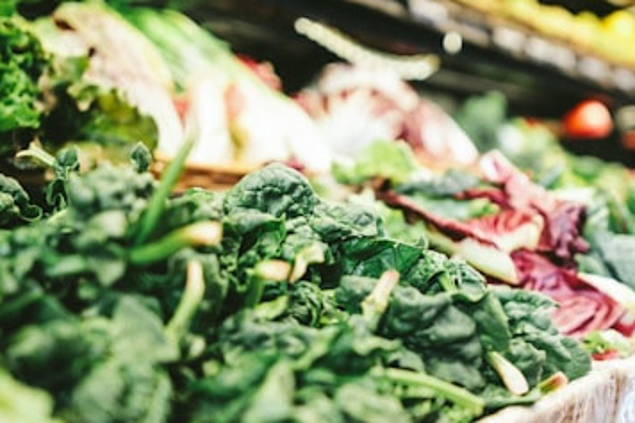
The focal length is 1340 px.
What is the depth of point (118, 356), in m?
0.952
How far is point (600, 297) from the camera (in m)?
1.500
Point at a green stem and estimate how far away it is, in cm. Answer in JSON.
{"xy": [163, 193], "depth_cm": 100.9}
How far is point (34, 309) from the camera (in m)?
0.954
